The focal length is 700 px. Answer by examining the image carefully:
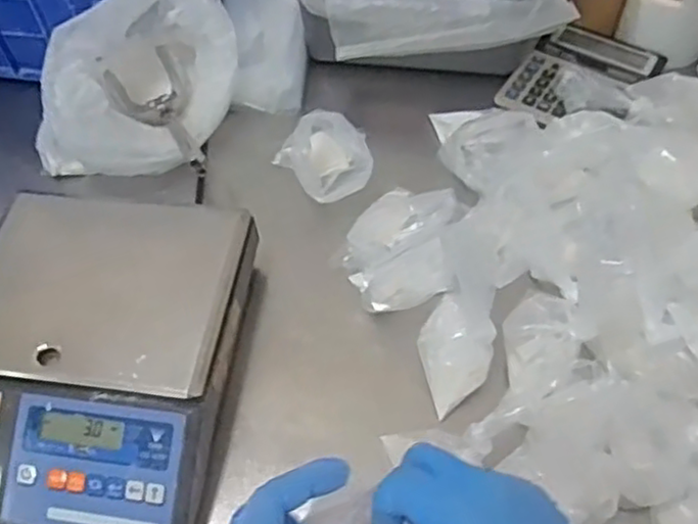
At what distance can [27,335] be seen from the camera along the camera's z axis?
0.596 m

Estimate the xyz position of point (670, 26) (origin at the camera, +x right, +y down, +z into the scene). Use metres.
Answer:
(0.375, -0.276, 0.849)

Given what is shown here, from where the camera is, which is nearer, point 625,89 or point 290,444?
point 290,444

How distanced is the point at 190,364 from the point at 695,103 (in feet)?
2.007

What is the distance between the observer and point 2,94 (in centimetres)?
92.7

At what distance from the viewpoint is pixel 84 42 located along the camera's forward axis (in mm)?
753

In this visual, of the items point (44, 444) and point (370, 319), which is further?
point (370, 319)

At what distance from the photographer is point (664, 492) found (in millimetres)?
574

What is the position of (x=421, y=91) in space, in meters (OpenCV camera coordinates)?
(0.091, -0.217, 0.905)

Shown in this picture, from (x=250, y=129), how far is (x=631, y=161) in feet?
1.388

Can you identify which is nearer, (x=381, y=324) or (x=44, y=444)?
(x=44, y=444)

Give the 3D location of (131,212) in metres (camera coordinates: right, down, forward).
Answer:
(-0.215, -0.048, 0.681)

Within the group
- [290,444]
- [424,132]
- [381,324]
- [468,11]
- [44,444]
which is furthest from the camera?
[424,132]

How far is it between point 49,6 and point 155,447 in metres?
0.551

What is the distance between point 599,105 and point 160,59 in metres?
0.538

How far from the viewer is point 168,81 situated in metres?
0.892

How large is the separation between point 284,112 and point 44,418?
0.452 m

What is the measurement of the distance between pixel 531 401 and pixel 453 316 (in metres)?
0.107

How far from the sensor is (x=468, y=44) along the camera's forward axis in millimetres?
804

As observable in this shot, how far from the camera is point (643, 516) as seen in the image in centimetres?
58.7

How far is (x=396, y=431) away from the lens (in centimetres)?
63.6

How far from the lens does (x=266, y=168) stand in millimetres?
813

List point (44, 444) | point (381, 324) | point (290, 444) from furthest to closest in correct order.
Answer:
point (381, 324) > point (290, 444) > point (44, 444)
